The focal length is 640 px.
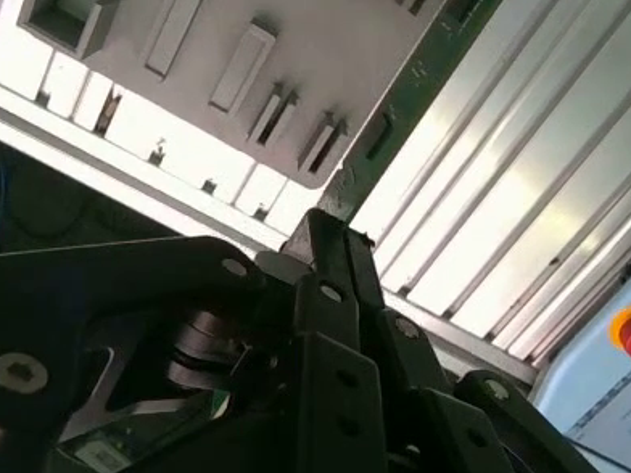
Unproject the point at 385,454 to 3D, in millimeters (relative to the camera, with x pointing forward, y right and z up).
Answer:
(83, 9, -29)

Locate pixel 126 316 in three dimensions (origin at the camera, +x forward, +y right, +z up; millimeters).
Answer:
(94, -28, -12)

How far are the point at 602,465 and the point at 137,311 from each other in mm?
512

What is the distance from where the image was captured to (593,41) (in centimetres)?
39.6

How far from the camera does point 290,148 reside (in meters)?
0.415

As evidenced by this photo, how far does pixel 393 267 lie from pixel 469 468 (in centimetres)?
37.8

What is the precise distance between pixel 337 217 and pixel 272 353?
2.45 inches

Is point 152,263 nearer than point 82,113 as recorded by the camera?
Yes

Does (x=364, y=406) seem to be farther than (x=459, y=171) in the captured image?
No

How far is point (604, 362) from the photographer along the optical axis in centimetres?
45.8

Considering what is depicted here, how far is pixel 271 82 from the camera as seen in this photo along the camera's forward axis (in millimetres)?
397

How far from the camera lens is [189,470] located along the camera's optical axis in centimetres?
7.3

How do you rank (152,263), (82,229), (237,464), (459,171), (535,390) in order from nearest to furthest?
(237,464) → (152,263) → (459,171) → (535,390) → (82,229)

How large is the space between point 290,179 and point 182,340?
320mm

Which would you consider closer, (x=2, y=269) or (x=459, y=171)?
(x=2, y=269)

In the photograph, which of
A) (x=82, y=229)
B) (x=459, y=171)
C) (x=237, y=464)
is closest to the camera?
(x=237, y=464)

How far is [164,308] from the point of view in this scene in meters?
0.101

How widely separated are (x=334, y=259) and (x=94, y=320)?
7.0 cm

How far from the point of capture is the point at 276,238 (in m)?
0.453

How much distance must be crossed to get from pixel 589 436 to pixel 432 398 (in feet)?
1.493

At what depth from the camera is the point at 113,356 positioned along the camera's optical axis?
0.321ft

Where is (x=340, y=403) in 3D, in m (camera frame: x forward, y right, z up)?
(0.088, 0.003, -0.023)

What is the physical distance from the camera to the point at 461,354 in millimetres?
498
